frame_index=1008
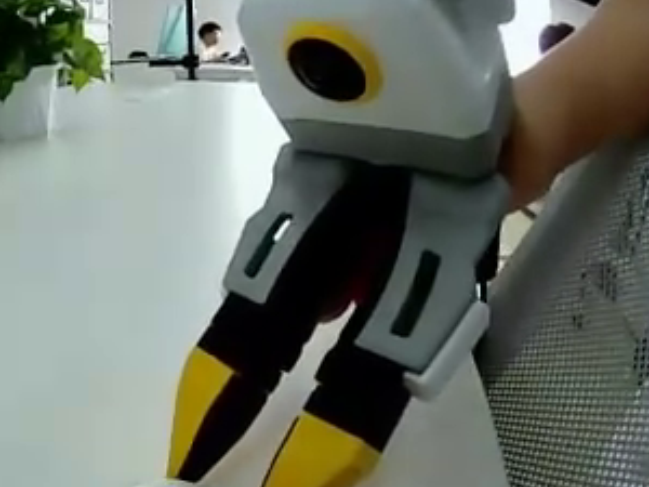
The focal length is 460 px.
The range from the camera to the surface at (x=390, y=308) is 13.1cm.
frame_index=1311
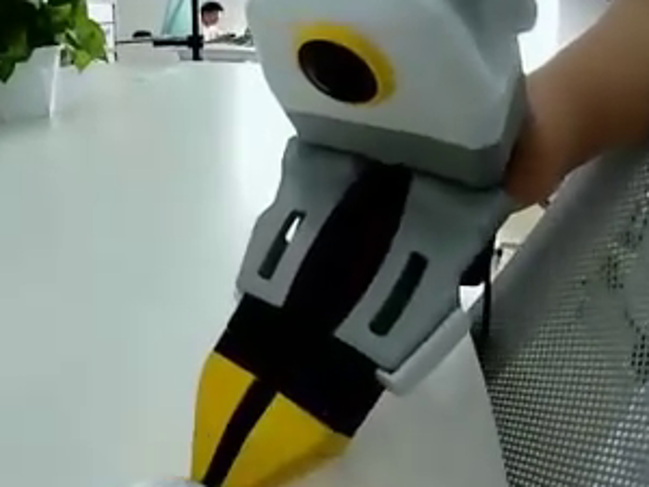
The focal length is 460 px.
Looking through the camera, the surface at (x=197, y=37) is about 193.8cm away.
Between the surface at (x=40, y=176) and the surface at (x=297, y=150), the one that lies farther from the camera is the surface at (x=40, y=176).
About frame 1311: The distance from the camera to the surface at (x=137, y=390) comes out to 17.6cm.
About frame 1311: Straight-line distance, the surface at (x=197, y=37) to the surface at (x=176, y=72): 75.6cm.
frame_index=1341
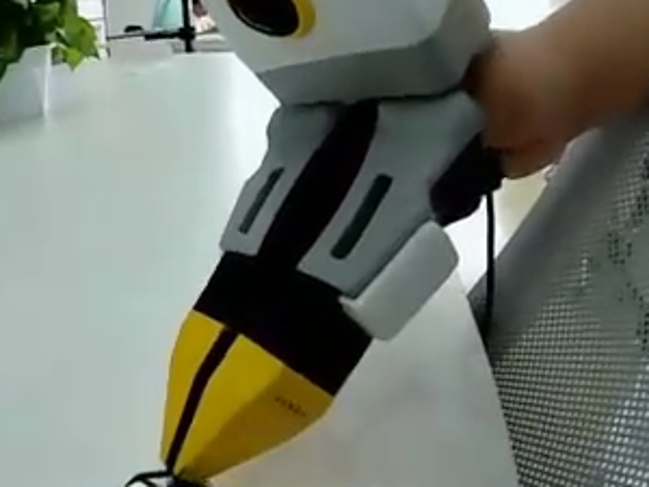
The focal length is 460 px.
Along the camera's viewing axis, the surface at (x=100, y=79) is 108.3cm out.
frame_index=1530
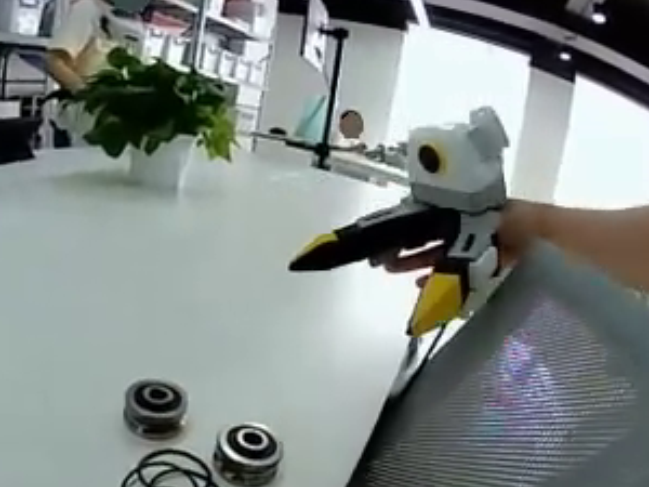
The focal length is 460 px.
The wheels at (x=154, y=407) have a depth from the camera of 25.7cm.
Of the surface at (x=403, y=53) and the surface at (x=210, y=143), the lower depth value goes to the surface at (x=210, y=143).
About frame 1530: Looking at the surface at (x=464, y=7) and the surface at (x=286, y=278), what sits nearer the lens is the surface at (x=286, y=278).
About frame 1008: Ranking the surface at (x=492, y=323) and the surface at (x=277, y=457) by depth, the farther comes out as the surface at (x=492, y=323).
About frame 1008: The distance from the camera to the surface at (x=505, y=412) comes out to 21.3cm.
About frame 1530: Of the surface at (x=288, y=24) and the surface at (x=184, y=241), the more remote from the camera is the surface at (x=288, y=24).
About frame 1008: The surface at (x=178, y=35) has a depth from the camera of 197.2cm.
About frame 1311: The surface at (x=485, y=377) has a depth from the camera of 24.0cm.
